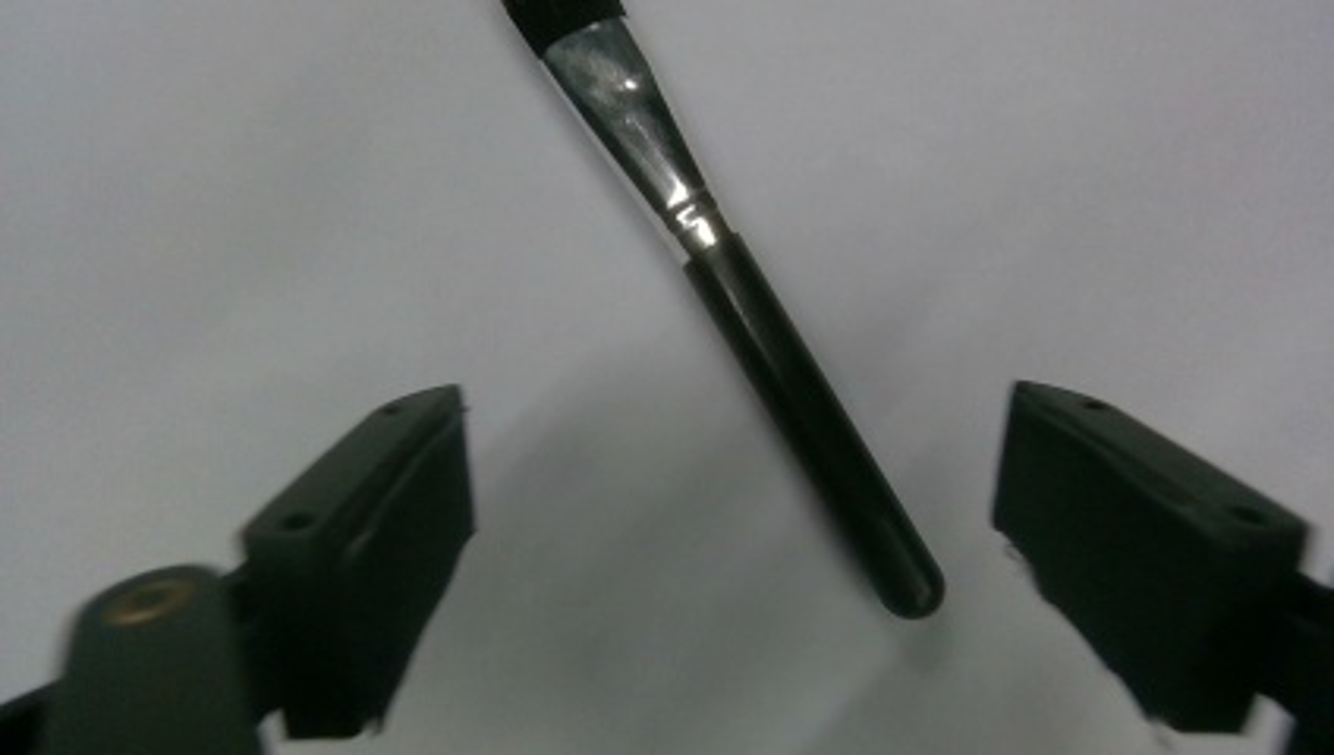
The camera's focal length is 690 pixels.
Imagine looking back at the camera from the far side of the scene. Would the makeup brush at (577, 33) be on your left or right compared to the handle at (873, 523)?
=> right
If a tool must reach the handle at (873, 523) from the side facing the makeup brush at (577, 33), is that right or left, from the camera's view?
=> left
